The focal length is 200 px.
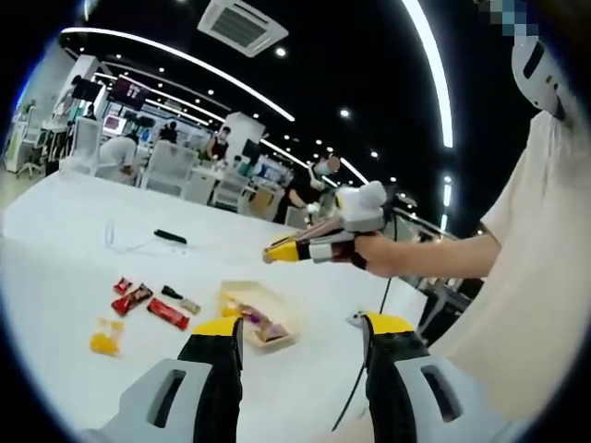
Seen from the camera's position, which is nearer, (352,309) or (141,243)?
(141,243)

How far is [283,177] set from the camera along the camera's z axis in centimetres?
519.3

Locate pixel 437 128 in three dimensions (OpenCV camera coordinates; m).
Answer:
(2.393, -1.693, 2.462)

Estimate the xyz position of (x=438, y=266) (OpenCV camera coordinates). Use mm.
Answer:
(230, 66, 261)

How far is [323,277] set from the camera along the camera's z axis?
34.06 inches

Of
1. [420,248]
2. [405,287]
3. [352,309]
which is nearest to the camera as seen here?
[420,248]

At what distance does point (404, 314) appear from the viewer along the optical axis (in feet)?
2.598

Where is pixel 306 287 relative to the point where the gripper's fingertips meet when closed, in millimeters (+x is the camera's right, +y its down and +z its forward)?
(27, 172, 566)

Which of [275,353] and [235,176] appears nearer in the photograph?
[275,353]

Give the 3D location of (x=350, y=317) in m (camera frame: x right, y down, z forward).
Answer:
(0.166, 0.299, 0.574)

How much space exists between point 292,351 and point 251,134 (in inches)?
210.49

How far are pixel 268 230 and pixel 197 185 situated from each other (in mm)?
1848

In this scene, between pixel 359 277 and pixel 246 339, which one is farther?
pixel 359 277

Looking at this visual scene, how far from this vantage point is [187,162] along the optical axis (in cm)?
165.7

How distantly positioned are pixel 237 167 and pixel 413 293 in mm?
3610

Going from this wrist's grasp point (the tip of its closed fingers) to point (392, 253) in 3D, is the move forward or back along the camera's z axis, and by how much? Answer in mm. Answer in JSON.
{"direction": "forward", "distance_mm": 155}

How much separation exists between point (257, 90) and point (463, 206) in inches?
222.69

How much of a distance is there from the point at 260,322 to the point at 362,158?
5344 mm

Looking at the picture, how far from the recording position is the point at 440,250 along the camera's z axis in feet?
0.863

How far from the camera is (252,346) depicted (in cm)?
32.1

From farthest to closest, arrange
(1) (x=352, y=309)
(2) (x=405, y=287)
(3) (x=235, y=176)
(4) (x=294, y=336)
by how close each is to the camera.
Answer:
(3) (x=235, y=176)
(2) (x=405, y=287)
(1) (x=352, y=309)
(4) (x=294, y=336)

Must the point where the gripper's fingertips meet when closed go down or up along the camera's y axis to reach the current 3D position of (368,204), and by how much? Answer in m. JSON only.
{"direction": "up", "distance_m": 0.083}

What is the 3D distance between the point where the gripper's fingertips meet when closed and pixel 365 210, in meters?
0.201

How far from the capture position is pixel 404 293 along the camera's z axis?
3.830 ft

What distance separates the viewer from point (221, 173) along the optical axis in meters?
2.817

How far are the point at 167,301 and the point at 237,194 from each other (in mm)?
2986

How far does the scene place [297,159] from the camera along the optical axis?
16.974 feet
